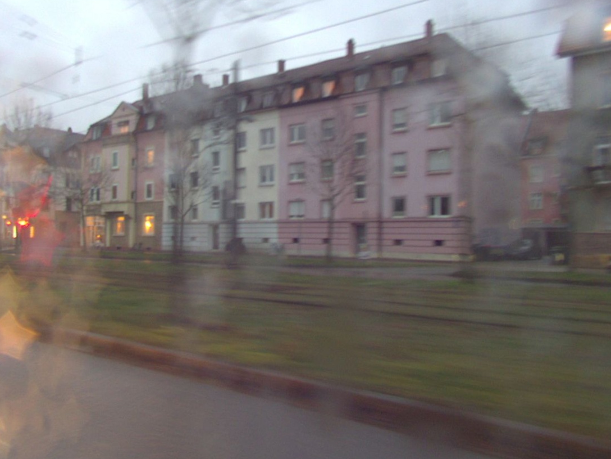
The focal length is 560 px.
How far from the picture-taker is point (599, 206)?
3390cm

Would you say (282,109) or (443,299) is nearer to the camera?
(443,299)

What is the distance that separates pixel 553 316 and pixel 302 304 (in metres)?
4.19

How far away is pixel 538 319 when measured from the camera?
947 centimetres

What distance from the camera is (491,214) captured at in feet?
139

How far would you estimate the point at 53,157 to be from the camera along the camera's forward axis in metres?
32.3

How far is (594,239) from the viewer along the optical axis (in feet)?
112

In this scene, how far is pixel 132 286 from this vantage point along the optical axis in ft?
46.6

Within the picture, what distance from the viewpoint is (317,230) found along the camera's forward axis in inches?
1761

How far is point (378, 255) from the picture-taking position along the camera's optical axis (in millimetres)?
41401

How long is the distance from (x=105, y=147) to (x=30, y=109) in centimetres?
2895

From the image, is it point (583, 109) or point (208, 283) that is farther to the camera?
point (583, 109)

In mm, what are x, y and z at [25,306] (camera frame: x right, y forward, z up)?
(-5001, 9536, -1342)

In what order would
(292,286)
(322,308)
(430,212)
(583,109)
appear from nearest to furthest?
1. (322,308)
2. (292,286)
3. (583,109)
4. (430,212)

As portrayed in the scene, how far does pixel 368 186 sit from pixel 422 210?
14.4 ft

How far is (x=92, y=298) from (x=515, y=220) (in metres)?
41.6

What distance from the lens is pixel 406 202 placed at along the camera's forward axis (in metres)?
45.7

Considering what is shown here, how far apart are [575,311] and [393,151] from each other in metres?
31.7

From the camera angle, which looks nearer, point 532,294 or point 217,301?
point 217,301

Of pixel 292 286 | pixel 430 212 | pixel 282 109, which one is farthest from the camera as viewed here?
pixel 282 109

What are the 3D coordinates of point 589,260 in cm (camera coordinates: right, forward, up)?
(1600, 3409, -168)

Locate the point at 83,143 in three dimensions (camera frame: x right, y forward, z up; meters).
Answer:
(-26.22, 63.56, 9.84)

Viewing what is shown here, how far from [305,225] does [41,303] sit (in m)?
35.8
